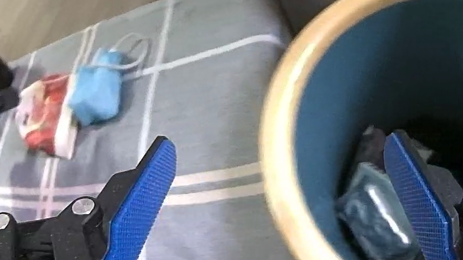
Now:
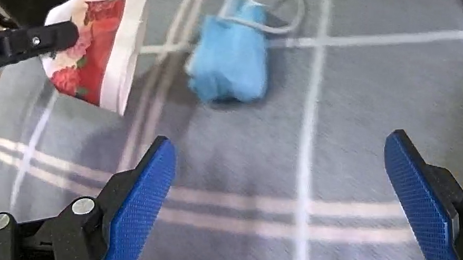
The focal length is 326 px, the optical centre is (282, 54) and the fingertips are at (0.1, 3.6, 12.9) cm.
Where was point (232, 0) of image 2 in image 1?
[100, 51]
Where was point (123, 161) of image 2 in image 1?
[43, 179]
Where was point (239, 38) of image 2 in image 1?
[99, 78]
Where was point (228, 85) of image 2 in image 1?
[94, 112]
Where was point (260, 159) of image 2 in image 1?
[117, 156]
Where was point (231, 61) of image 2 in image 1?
[93, 95]
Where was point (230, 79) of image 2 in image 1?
[94, 107]
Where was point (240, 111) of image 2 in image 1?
[106, 127]
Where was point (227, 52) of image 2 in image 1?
[91, 90]
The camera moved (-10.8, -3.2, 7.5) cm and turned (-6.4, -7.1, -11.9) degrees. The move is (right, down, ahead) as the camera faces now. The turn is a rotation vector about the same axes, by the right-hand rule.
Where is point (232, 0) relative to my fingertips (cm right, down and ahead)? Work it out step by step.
In image 1: (100, 51)
Lens distortion: too large to triangulate
Depth by eye ≈ 25.2 cm
Right of the camera = (x − centre x) × depth ÷ focal length = (232 − 282) × 25.2 ÷ 326 = -3.9 cm
Down from the camera = (y − centre y) × depth ÷ focal length = (0 − 54) × 25.2 ÷ 326 = -4.2 cm
Offset = (right, down, depth) − fingertips = (-3.9, -4.2, 25.2) − (0.1, 3.6, 12.9) = (-4.0, -7.8, 12.3) cm
If I closed now, would that point be between the fingertips? no
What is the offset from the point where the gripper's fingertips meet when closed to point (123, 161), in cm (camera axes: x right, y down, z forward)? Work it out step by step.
In image 1: (43, 179)
Lens distortion: too large to triangulate
Depth by eye ≈ 20.6 cm
Right of the camera ≈ -11.5 cm
Down from the camera ≈ 7.7 cm
Offset = (right, down, depth) − fingertips = (-11.5, 7.7, 20.6) − (0.1, 3.6, 12.9) = (-11.6, 4.1, 7.7) cm
If I closed now, would that point be between the fingertips? no
